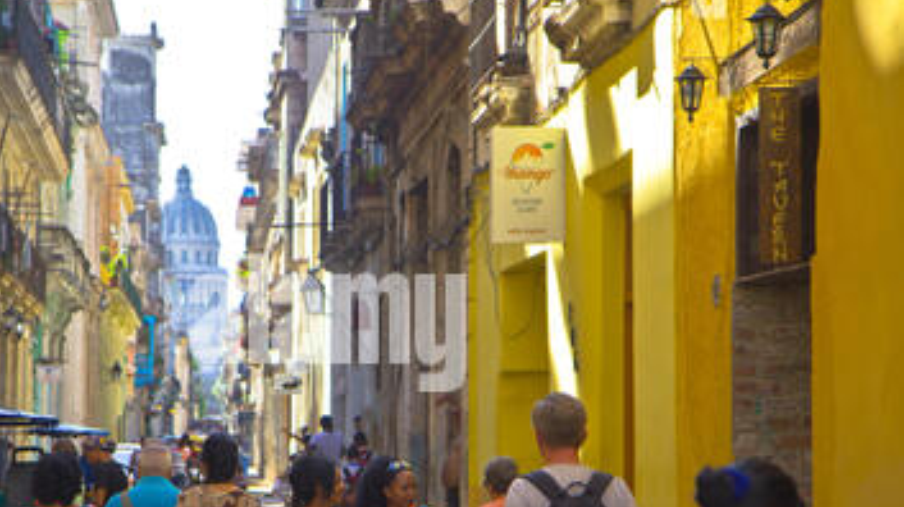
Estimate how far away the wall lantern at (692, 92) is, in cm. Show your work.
Opposite edges: (695, 65), (688, 120)
True span ≈ 36.1 cm
Span in the image = √((695 − 688)² + (120 − 65)²) = 55 px
Focal length ≈ 1890 px
Depth = focal length × true span ÷ span in the image = 1890 × 36.1 ÷ 55 = 1240.5 cm
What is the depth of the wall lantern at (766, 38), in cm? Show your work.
Opposite edges: (759, 6), (770, 65)
True span ≈ 34.2 cm
Span in the image = √((770 − 759)² + (65 − 6)²) = 60 px
Depth = focal length × true span ÷ span in the image = 1890 × 34.2 ÷ 60 = 1077.3 cm
